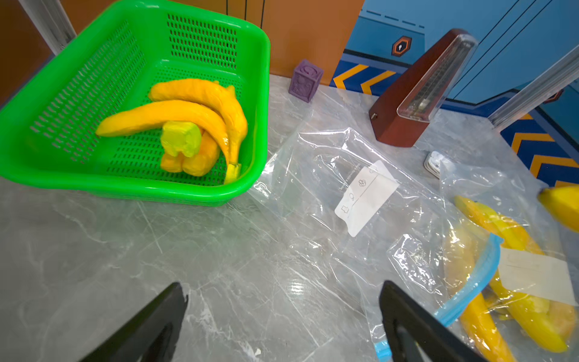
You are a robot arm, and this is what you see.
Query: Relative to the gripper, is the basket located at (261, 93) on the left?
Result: yes
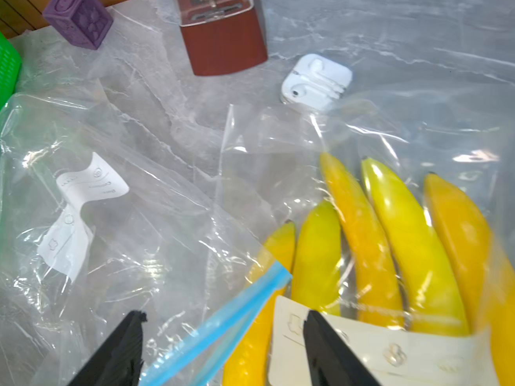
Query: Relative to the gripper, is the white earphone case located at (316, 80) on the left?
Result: no
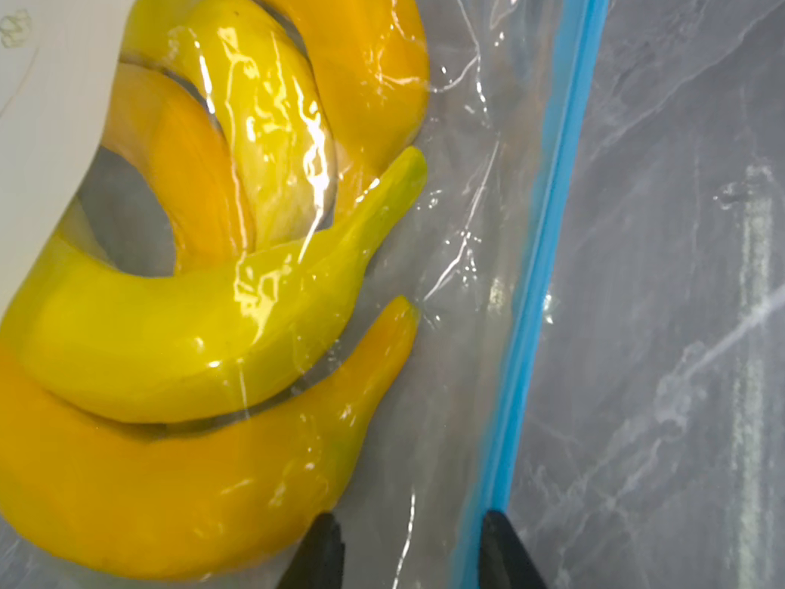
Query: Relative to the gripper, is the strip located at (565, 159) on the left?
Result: no
